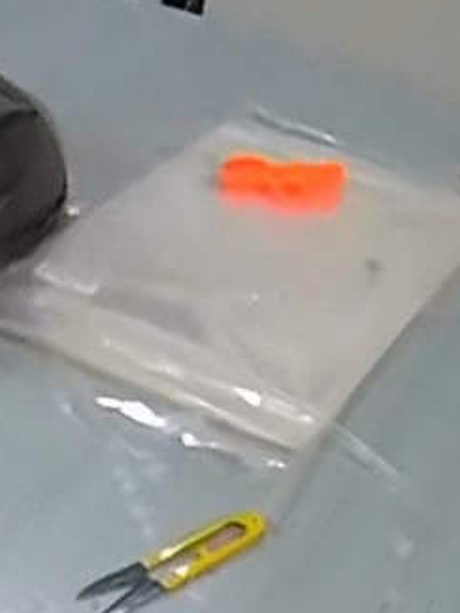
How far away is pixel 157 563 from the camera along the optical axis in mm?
555

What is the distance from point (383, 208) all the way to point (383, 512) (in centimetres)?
38.3

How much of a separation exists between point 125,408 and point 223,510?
0.102 metres

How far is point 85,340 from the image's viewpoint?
27.24 inches

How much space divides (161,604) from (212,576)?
0.033m

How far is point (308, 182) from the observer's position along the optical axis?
91.8 cm

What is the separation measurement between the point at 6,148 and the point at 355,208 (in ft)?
0.978

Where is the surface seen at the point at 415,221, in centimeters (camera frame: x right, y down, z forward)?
(15.7, -7.0, 91.4)

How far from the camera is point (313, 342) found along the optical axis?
0.957 m

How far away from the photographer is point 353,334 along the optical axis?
94.2 centimetres

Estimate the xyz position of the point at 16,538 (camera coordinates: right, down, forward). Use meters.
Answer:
(-0.113, 0.122, 0.549)

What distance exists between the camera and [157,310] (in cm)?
100.2

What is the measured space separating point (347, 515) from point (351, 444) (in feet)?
0.194

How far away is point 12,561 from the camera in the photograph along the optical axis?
0.537 meters

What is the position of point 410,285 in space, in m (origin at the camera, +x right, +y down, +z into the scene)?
(0.150, -0.016, 0.898)

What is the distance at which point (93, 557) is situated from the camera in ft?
1.816

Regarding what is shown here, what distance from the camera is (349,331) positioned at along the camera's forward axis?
943mm

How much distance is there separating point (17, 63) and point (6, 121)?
2.991 feet
